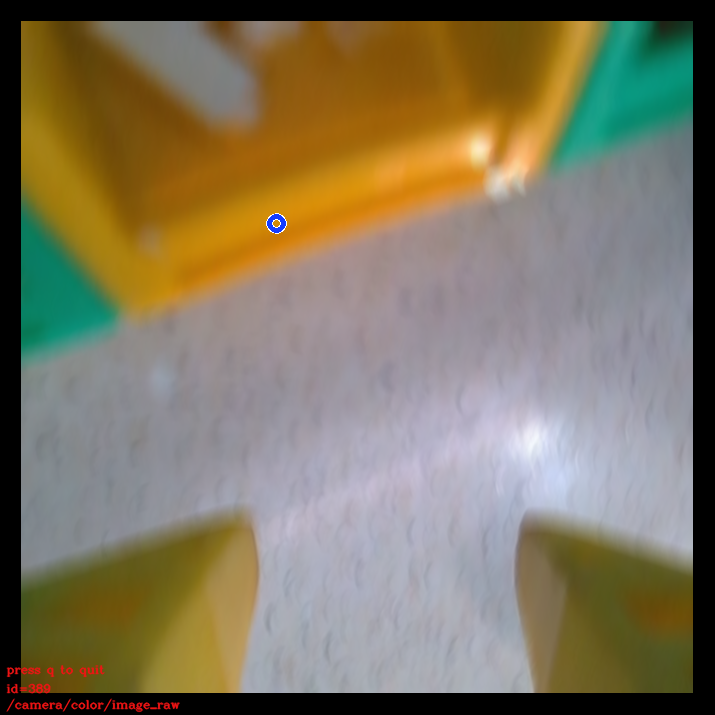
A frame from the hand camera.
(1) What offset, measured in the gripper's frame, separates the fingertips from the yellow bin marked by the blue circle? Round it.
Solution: Left: 0.03 metres, up: 0.04 metres, forward: 0.06 metres.
